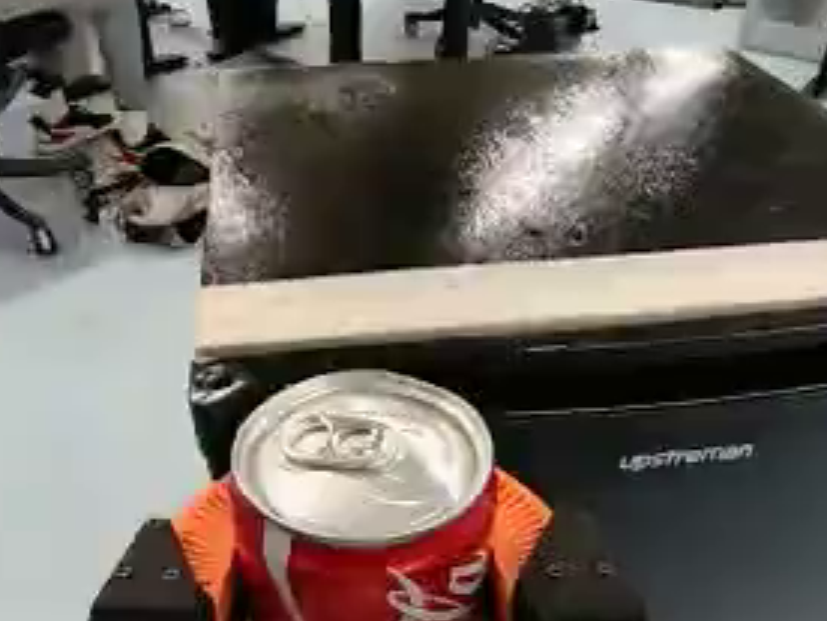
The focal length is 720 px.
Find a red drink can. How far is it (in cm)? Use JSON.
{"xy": [361, 466], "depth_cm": 15.9}
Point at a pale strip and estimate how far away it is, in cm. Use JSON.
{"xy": [549, 295], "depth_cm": 34.3}
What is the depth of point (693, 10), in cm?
377.1
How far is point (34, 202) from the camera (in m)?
2.130
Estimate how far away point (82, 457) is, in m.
1.353
